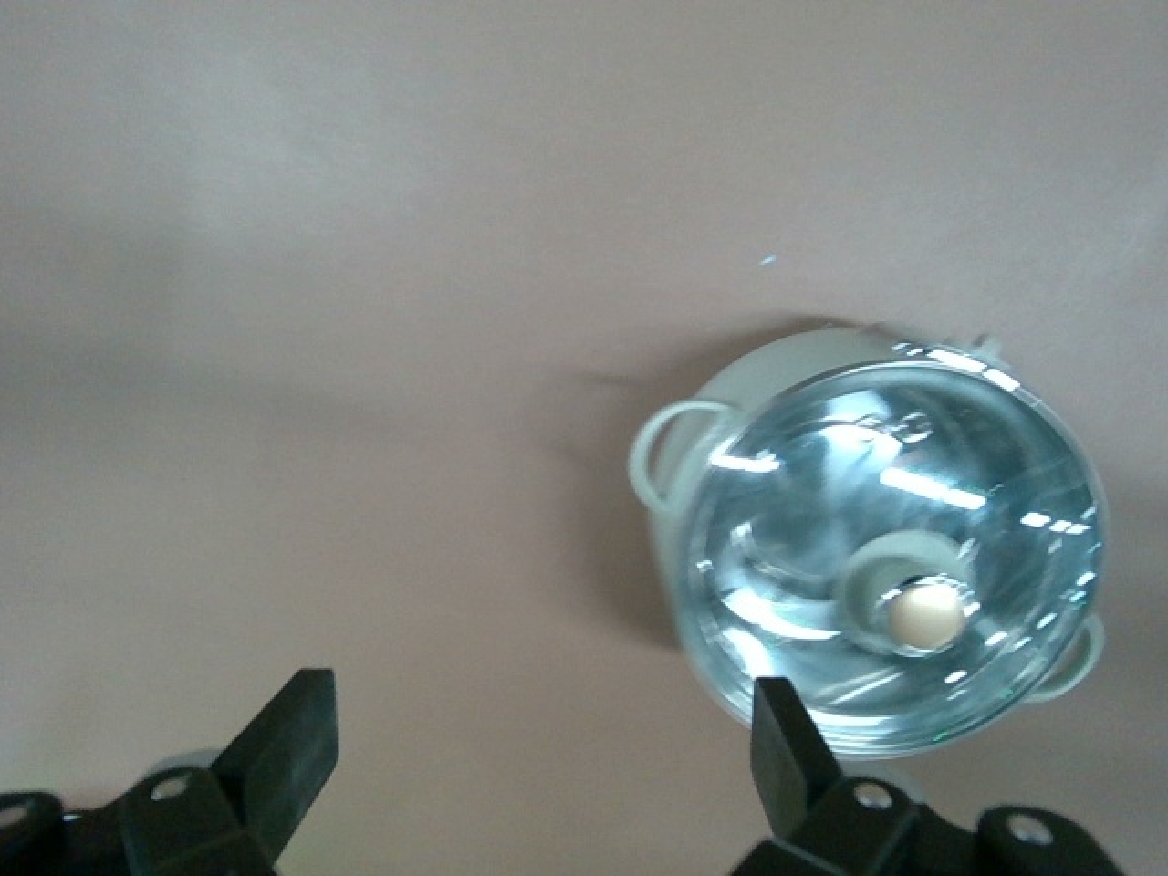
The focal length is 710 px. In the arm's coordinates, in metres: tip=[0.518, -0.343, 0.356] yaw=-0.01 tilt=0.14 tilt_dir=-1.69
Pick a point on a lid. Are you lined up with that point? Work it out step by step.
Lid: pixel (895, 539)
Where the gripper would land: (582, 421)
Error right in the picture ≈ 0.162 m
Error up in the picture ≈ -0.031 m
Picture right, in the arm's axes = (cos(yaw), sin(yaw)) = (cos(-0.01), sin(-0.01)) = (1.000, -0.010)
Picture up, in the arm's axes = (-sin(yaw), cos(yaw)) = (0.010, 1.000)
Move = error right × picture right + error up × picture up = 0.162 × (1.000, -0.010) + (-0.031) × (0.010, 1.000) = (0.162, -0.033) m
Goal = tip + move = (0.518, -0.343) + (0.162, -0.033) = (0.680, -0.376) m
Length of the move = √(0.162² + (-0.033)²) = 0.165 m
Lined up (within 0.02 m)? 0.165 ≥ 0.02, so no
